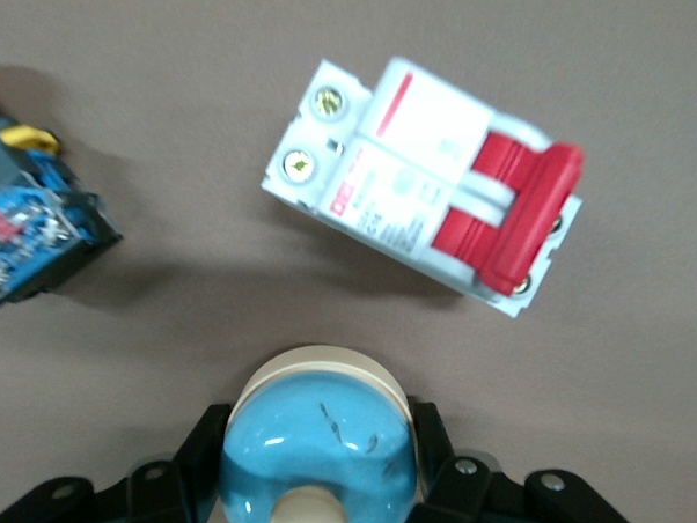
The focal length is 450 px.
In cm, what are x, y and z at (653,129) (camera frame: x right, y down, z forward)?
(10.9, -4.7, 15.7)

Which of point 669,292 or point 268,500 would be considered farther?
point 669,292

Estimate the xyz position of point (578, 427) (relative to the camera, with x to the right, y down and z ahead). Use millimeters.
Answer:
(84, 61, 162)

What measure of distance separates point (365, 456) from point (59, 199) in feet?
0.36

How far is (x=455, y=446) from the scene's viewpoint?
161 millimetres

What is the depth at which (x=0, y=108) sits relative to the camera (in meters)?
0.15

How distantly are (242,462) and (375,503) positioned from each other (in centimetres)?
3.6

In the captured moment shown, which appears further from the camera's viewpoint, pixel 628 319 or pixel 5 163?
pixel 628 319

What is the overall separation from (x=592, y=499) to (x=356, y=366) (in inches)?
2.68

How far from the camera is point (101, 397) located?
0.15m

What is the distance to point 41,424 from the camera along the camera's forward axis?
0.503 feet

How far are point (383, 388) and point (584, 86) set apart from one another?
12.5 centimetres

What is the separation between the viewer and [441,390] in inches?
6.25

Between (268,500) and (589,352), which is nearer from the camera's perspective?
(268,500)

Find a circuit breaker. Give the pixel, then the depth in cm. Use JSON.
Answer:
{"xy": [425, 184], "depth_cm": 9.0}

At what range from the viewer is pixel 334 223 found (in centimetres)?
9.6

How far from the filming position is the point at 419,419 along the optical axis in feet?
0.46

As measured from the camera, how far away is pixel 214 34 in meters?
0.15
